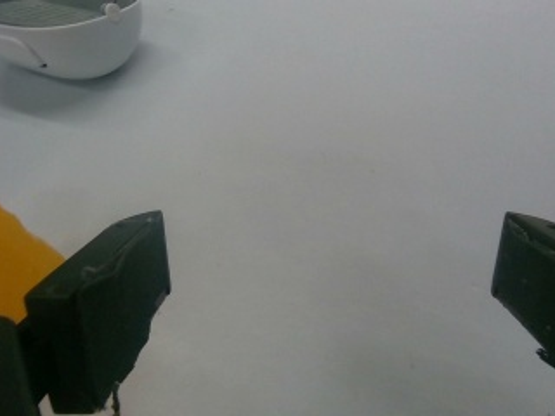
1. How far is the spot at (x=363, y=42) beyond the spot at (x=302, y=292) as seen from the camera? Roughly is fine.
10 cm.
2. How far is the spot at (x=269, y=106) beyond the spot at (x=259, y=177) as seen from the camera? Roughly is fine.
3 cm.
3. How far is the spot at (x=87, y=132) beyond the spot at (x=548, y=333) as seen from the camera? Roughly is fine.
16 cm.
